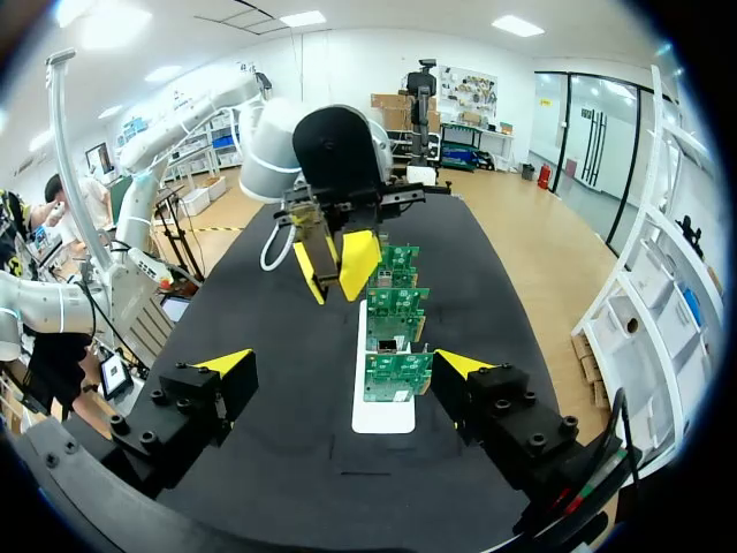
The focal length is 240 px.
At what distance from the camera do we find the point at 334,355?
0.35 m

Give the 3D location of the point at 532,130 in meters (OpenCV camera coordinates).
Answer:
(3.347, -2.574, 3.054)

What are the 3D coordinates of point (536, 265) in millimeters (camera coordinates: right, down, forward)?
(1502, -25, 1588)

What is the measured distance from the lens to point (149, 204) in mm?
540

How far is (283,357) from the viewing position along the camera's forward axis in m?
0.34

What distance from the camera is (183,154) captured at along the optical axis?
8.034 feet

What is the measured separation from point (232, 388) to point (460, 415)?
86 millimetres

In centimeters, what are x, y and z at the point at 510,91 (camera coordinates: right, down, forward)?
(273.1, -307.1, 268.7)

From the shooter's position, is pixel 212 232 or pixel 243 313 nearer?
pixel 243 313

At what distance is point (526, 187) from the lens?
295.5 centimetres

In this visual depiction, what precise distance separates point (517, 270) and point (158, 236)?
3.63 m

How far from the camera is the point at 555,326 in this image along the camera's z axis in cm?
113.9

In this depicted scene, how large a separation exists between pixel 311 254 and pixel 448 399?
0.10m

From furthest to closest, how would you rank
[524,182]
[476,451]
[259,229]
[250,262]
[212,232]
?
[524,182] → [212,232] → [259,229] → [250,262] → [476,451]

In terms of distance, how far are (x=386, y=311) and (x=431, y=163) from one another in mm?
3345

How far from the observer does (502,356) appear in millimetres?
318

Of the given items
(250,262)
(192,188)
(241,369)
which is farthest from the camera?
(192,188)

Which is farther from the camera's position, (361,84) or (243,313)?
(361,84)

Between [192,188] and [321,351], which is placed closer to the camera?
[321,351]

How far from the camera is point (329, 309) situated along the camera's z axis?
418 mm

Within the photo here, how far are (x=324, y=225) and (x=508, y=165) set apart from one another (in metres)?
4.73

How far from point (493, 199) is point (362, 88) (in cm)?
259.1

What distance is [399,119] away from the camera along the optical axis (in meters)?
3.08
